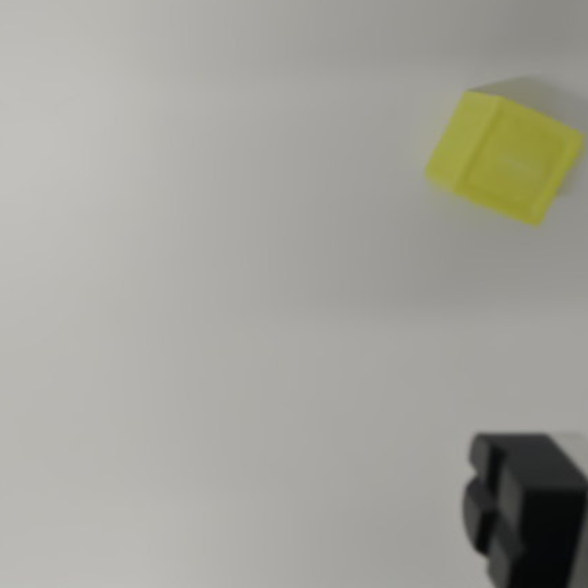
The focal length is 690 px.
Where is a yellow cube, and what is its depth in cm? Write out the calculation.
Pixel: (506, 155)
Endpoints: (447, 129), (562, 184)
Span in pixels = sqrt((562 - 447)^2 + (184 - 129)^2) = 127 px
Physical span ≈ 6.9 cm
Depth = focal length * physical span / span in pixels = 690 * 6.9 / 127 = 37.5 cm
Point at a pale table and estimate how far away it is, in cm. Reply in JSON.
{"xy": [94, 204], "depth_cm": 44.0}
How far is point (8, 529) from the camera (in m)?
0.51
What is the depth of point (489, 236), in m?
0.44
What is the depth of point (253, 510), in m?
0.50
